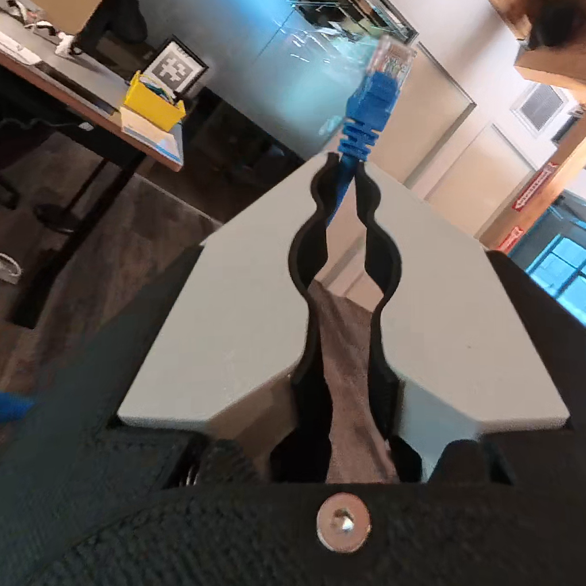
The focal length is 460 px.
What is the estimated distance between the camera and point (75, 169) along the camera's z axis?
10.549 feet

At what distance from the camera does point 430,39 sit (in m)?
3.61

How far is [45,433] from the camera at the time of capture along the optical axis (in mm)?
73

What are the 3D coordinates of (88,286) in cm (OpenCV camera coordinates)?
(-94.8, -7.4, 237.9)

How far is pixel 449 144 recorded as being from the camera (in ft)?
13.85

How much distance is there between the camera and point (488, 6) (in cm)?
353.2

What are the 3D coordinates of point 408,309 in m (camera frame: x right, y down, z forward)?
(0.021, 0.002, 0.082)

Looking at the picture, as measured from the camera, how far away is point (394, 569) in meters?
0.05

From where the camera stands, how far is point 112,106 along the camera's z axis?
5.338 ft

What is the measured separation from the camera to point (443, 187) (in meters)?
4.54

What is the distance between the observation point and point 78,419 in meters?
0.07

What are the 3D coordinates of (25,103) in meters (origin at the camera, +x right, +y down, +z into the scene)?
(-0.812, -0.605, 1.446)
